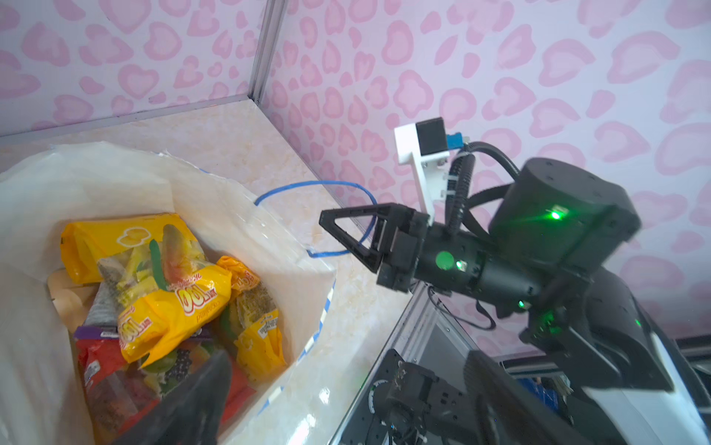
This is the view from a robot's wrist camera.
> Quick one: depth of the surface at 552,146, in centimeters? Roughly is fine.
It's 44 cm away.
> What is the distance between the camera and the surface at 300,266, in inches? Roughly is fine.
About 12 in.
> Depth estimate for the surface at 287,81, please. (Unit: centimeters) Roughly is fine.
Approximately 70 cm.
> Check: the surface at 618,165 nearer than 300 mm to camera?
No
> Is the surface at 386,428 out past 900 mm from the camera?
No
